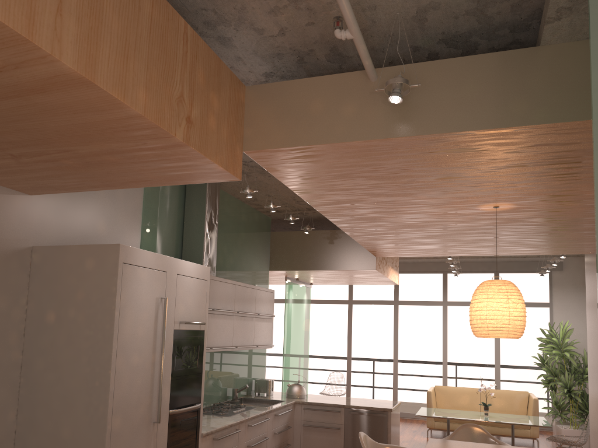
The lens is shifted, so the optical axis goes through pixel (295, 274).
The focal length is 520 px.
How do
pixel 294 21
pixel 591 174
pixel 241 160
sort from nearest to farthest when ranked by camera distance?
1. pixel 294 21
2. pixel 241 160
3. pixel 591 174

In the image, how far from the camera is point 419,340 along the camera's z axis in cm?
1096

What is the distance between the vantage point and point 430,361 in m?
10.8

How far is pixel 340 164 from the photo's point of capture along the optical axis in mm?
3171

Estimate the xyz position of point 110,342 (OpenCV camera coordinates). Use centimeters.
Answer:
(-115, 43, 322)

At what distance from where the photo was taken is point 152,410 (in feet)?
11.8

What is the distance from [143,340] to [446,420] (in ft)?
22.2

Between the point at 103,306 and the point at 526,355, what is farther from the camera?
the point at 526,355

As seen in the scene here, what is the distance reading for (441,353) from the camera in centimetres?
1078

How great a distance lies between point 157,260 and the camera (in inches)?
144

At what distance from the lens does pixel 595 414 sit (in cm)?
600

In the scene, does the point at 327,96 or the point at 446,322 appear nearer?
the point at 327,96

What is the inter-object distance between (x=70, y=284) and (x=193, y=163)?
4.32ft

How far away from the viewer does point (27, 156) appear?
2676 mm

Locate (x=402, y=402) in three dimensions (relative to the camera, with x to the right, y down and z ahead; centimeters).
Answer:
(228, 273, 1093)

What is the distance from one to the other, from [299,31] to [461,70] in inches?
35.2

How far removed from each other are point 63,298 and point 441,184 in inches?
104

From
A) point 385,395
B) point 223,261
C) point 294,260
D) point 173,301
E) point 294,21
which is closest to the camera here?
point 294,21

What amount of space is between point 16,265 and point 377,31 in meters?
2.68

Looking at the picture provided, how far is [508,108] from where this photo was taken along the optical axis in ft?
8.33

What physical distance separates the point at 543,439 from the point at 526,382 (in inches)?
52.6

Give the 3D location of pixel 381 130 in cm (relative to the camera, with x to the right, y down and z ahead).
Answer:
(46, -76, 274)
